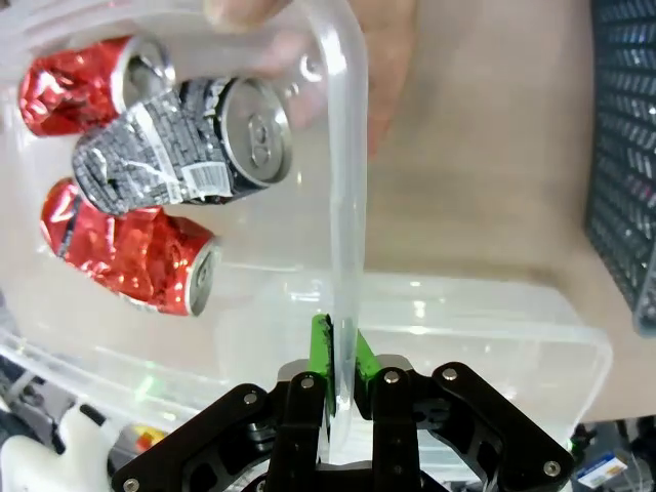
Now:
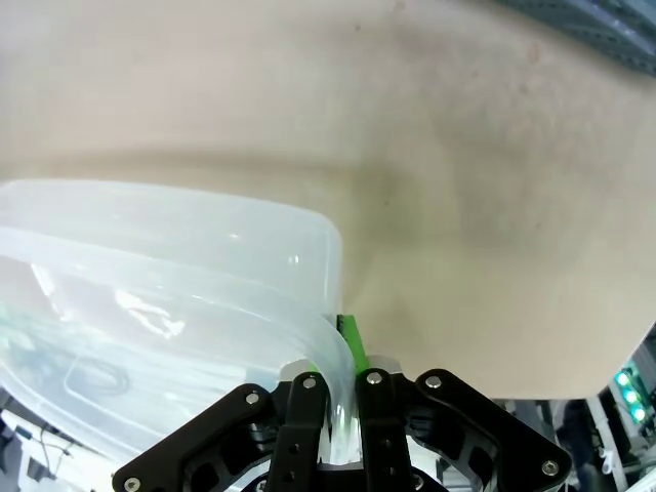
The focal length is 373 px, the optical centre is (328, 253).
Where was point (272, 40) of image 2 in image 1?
[527, 244]
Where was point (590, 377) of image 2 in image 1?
out of view
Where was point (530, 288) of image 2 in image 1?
[634, 352]
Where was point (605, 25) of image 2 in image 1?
out of view
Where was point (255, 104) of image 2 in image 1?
[512, 278]
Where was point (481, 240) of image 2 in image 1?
[612, 333]
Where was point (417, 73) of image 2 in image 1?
[595, 257]
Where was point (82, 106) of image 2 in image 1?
[384, 273]
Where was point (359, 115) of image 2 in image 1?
[564, 281]
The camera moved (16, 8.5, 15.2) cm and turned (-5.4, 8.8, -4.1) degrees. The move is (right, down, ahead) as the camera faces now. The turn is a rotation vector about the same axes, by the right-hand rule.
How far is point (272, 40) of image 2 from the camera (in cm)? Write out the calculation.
Match in image 1: (527, 244)
Lens distortion: too large to triangulate
Depth ≈ 17.2 cm
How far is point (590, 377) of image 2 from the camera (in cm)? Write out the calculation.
Match in image 1: out of view, so can't triangulate
Depth ≈ 29.3 cm
